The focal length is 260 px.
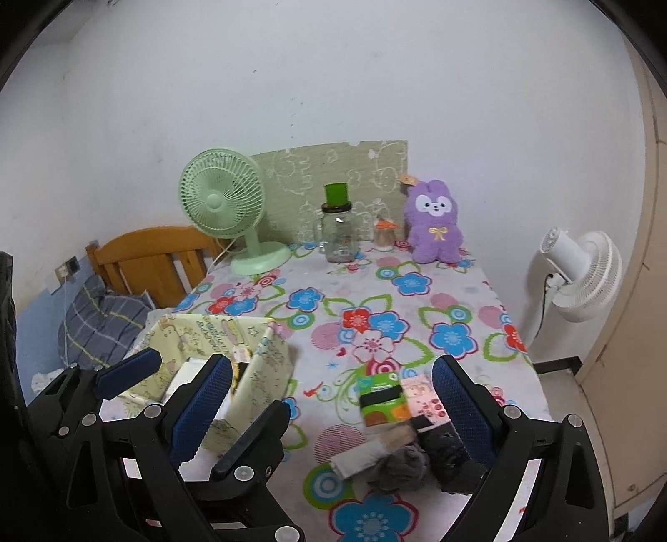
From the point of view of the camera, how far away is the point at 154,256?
2.762ft

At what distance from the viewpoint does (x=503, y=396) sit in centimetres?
25.9

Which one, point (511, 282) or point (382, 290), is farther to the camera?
point (511, 282)

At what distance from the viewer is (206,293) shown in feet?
1.89

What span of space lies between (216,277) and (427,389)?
22.60 inches

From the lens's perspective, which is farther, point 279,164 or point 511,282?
point 511,282

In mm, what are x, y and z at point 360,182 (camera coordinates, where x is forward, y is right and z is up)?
(653, 80, 278)

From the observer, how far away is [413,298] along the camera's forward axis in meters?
0.47

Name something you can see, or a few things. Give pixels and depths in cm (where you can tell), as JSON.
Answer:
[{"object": "purple plush bunny", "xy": [433, 225], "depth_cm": 55.2}, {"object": "small jar", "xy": [385, 235], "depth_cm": 63.5}, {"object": "pink pack", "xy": [421, 396], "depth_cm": 27.5}, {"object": "white fan", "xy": [583, 271]}, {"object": "pale yellow fabric box", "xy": [267, 367], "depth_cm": 26.8}, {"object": "white roll", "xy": [367, 452], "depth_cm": 22.3}]

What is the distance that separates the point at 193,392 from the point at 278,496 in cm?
21.9

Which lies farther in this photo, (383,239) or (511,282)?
(511,282)

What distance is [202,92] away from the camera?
0.54m

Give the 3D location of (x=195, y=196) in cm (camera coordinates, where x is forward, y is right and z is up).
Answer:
(48.5, -29.8, 19.7)

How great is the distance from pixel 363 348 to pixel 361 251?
0.35 metres

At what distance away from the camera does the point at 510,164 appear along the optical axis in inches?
20.97

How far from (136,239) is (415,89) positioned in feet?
3.62

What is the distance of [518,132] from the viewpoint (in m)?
0.48

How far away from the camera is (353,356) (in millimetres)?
368
